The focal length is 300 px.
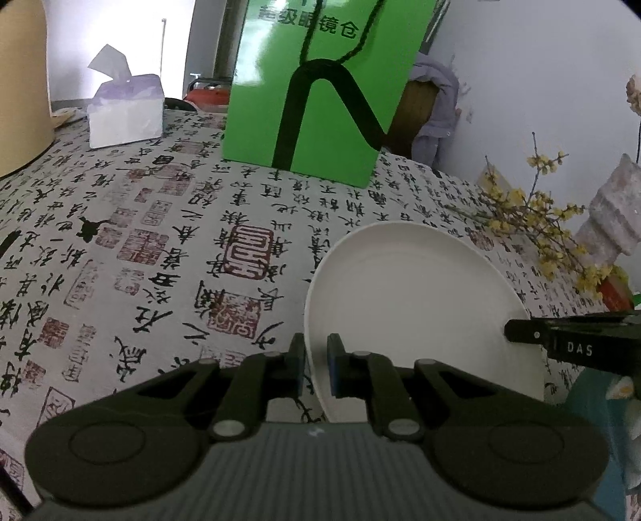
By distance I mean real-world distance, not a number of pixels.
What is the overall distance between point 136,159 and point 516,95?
5.413 feet

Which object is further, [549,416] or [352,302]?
[352,302]

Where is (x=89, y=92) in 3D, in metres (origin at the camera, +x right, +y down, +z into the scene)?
(-2.276, -1.749, 1.944)

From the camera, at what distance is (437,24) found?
1930 millimetres

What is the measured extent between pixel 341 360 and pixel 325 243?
6.71 inches

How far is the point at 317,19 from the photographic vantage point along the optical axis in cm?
21.5

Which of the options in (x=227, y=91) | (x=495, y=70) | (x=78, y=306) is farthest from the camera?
(x=495, y=70)

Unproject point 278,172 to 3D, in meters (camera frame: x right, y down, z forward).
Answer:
(-0.044, -0.109, 0.330)

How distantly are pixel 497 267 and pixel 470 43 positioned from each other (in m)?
2.15

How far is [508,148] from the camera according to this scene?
1172 mm

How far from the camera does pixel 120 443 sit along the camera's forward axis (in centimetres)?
4.4

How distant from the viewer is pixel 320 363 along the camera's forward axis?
156mm

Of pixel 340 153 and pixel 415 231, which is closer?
pixel 415 231

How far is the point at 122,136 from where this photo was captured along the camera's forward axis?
295mm

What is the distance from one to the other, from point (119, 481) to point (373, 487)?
0.05 meters

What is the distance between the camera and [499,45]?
1.17 metres

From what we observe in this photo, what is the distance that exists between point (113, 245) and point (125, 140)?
0.19 m

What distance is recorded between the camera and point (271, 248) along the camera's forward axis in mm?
245

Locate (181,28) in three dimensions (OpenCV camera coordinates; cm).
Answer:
(-112.2, -197.5, 168.6)

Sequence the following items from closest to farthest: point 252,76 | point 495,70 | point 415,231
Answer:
point 415,231, point 252,76, point 495,70

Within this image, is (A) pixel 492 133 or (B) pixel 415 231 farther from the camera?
(A) pixel 492 133

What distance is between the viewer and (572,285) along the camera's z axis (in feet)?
1.20

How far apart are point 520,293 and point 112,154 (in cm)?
52.4
